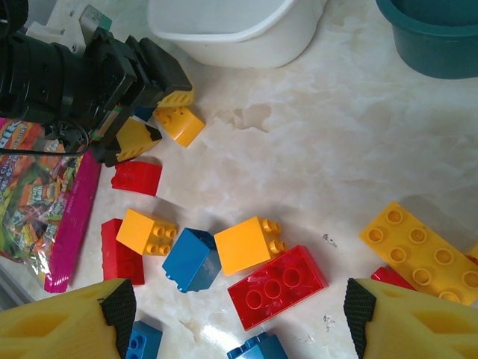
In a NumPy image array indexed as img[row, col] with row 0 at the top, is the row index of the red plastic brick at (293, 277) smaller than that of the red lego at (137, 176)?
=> No.
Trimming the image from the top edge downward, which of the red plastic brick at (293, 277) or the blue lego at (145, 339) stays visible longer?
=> The blue lego.
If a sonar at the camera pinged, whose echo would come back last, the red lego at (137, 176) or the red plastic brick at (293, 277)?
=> The red lego.
